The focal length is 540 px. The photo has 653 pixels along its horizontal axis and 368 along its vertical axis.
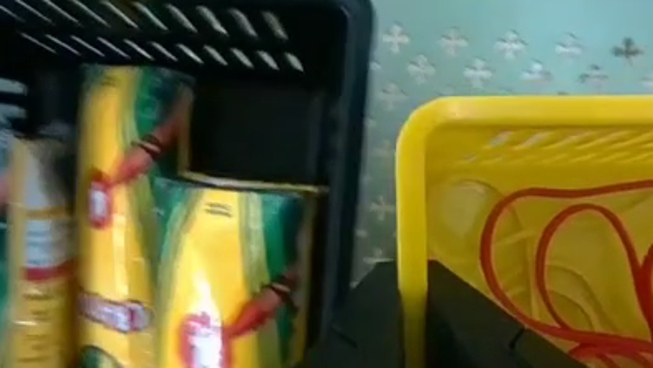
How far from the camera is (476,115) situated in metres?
0.090

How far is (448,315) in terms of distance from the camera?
0.079 meters

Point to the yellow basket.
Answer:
(489, 166)

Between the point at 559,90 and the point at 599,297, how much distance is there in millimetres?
58

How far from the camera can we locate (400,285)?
91mm

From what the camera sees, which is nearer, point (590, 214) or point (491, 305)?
point (491, 305)

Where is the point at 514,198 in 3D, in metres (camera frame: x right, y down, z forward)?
(0.052, 0.004, 0.145)

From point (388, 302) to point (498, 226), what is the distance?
72mm

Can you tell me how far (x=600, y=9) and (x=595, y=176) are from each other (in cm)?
4.6

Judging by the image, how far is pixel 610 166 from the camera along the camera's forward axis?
13.6 centimetres

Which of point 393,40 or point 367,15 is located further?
point 393,40

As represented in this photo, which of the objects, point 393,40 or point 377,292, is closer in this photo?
point 377,292

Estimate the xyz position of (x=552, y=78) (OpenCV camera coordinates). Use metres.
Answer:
(0.063, -0.029, 0.146)

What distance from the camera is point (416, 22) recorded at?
5.90 inches

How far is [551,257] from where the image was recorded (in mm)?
143

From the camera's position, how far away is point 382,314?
0.259 ft

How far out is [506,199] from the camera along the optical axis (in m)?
0.145
